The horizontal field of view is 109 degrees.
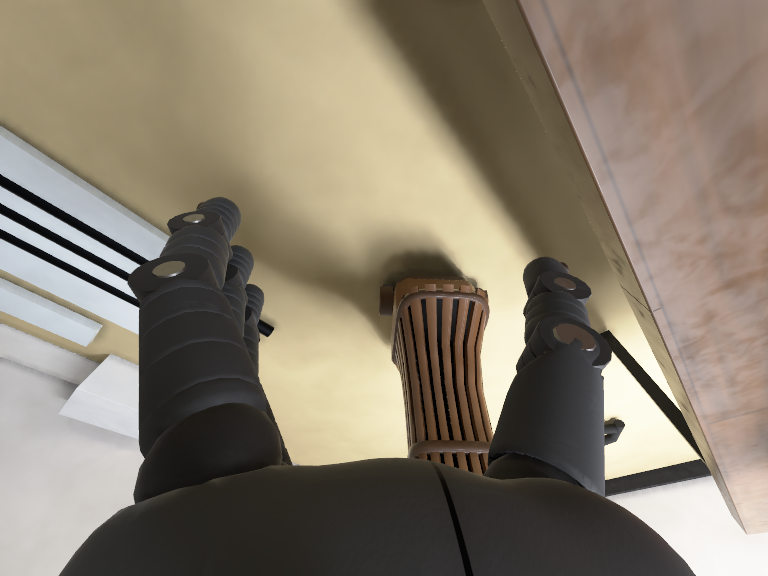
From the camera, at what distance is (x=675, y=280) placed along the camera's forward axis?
10.37 inches

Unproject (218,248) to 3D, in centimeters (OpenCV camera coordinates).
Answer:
(-5.3, -1.3, 8.8)

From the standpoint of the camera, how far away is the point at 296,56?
0.761 m

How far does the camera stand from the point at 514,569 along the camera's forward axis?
2.6 cm

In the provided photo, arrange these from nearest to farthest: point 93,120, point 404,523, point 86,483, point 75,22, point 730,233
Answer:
point 404,523 → point 730,233 → point 75,22 → point 93,120 → point 86,483

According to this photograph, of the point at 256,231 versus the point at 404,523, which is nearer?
the point at 404,523

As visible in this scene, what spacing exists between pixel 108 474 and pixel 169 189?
1818 mm

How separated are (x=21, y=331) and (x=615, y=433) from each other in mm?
3691

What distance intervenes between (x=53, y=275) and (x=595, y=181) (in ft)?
6.047

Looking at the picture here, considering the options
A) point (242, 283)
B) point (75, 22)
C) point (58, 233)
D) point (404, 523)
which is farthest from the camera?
point (58, 233)

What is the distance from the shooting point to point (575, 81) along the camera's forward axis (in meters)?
0.171

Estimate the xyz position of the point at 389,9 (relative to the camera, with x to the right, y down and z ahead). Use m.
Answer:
(0.014, -0.718, 0.703)

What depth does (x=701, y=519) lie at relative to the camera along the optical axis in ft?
7.332

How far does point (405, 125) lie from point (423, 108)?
6.9 cm

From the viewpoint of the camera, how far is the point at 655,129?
0.186m

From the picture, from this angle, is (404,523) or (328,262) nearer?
(404,523)

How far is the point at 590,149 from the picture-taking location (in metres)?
0.194

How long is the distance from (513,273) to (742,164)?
1.048 meters

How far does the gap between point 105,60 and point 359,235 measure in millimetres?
872

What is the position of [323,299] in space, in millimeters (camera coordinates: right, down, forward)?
(-288, 55, 1298)

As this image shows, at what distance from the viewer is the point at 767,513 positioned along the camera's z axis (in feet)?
2.368

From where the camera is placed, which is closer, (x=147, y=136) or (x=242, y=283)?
(x=242, y=283)

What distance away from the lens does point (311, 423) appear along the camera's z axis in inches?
80.05
